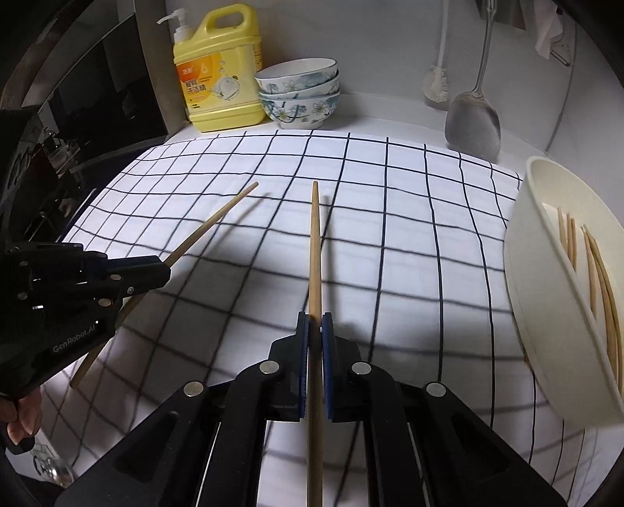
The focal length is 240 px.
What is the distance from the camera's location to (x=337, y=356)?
0.272 ft

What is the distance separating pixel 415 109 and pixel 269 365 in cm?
42.2

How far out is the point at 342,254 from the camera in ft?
0.59

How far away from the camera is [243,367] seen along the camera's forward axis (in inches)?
5.24

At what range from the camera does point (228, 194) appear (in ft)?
0.75

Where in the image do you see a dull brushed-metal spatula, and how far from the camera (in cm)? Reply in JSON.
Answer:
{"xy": [474, 124], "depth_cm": 23.6}

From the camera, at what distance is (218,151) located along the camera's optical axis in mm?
275

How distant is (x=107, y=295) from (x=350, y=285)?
15.2 centimetres

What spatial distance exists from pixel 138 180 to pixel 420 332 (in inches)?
15.21

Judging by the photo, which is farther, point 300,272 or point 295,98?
point 295,98

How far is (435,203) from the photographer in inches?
8.27

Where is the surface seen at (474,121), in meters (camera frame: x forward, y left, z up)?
(0.231, -0.224, 0.201)

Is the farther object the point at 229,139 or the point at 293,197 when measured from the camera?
the point at 229,139

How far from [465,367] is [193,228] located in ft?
0.81

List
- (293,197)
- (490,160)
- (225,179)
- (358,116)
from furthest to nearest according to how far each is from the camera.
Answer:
(358,116)
(490,160)
(225,179)
(293,197)

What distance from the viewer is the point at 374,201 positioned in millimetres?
211

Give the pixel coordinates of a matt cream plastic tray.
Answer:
(546, 280)

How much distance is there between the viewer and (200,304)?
0.16 meters

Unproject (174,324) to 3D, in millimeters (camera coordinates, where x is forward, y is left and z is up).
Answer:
(147, 100, -41)
